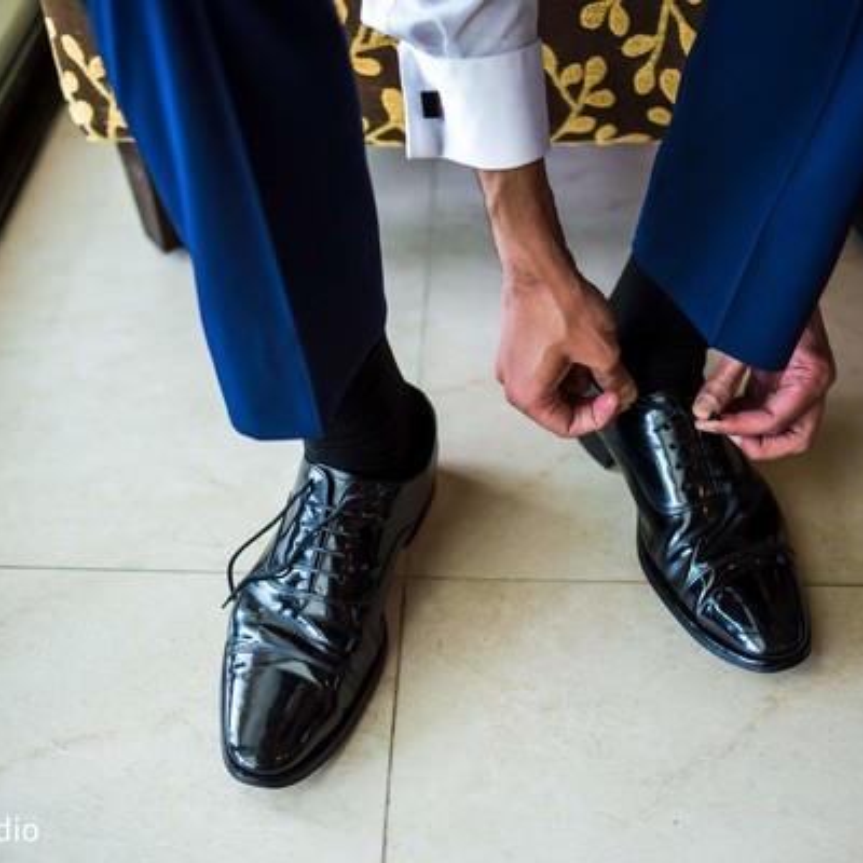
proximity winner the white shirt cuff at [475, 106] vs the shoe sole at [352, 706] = white shirt cuff
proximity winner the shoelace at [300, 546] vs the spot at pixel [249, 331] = spot at pixel [249, 331]
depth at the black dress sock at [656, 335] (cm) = 92.7
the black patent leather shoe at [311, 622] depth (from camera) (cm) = 91.2
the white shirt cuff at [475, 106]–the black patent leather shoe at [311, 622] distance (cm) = 35.8
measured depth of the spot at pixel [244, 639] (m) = 0.920
